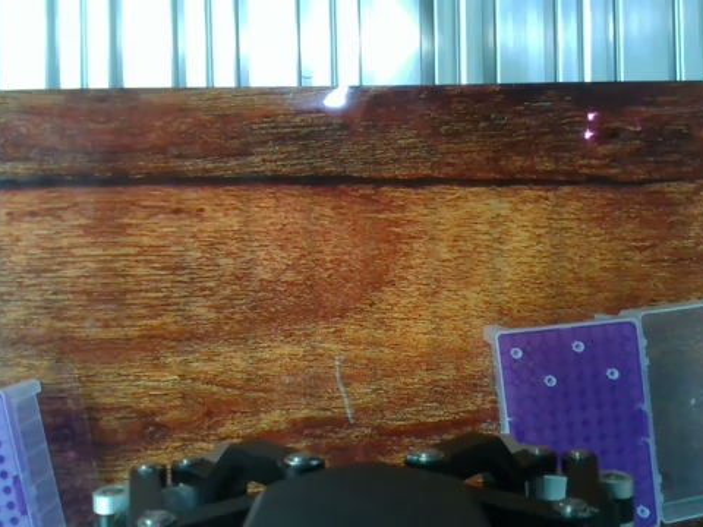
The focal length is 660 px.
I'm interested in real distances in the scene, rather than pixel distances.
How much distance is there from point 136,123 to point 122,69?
0.036 m

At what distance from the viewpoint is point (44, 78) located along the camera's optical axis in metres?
0.428

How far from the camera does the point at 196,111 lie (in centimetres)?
42.6

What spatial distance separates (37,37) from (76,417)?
24.3cm

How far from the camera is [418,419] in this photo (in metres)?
0.425

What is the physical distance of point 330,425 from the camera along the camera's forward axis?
1.398 feet

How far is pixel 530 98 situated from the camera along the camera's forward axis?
1.388 ft

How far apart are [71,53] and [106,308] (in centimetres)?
16.3

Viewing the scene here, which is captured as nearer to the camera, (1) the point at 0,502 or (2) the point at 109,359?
(1) the point at 0,502

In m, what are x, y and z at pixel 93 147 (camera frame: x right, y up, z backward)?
(-0.164, 0.074, -0.427)

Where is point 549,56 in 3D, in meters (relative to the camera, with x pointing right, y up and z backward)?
(0.128, 0.134, -0.424)

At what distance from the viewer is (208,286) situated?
427 millimetres

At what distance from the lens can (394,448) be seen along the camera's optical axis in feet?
1.397

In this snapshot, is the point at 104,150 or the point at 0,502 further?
the point at 104,150

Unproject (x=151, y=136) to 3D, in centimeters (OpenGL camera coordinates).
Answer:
(-12.7, 8.1, -42.7)

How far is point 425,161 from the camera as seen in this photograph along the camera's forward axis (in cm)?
42.4

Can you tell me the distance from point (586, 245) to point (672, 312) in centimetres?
6.8

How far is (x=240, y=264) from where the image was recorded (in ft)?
1.399

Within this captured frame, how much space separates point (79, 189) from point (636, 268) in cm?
36.0

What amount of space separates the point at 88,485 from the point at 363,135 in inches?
11.14
